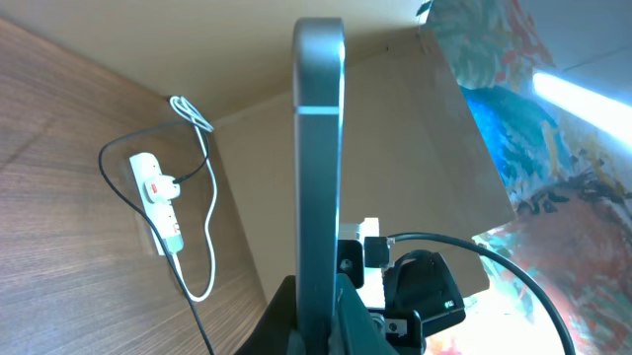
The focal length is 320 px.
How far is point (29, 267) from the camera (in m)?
0.37
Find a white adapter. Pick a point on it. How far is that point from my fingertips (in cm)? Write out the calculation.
Where the fingertips would meet: at (313, 291), depth ≈ 9.5 cm
White adapter: at (159, 190), depth ≈ 58.8 cm
Ahead = object depth - fingertip depth = 58.8 - 9.5 = 49.3 cm
Right of the fingertips ≈ -28.9 cm
Down from the fingertips ≈ -1.0 cm
Distance = sqrt(ahead^2 + right^2 + down^2) = sqrt(49.3^2 + (-28.9)^2 + (-1.0)^2) = 57.2 cm
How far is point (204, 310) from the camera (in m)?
0.68
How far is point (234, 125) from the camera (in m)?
1.04
